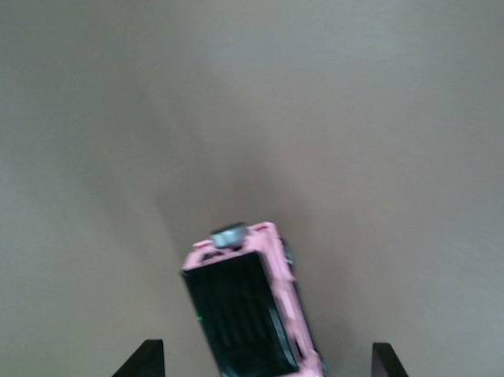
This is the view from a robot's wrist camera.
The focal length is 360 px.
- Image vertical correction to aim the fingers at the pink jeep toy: up
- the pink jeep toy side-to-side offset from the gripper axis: 17 mm to the left
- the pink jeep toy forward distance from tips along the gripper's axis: 19 mm
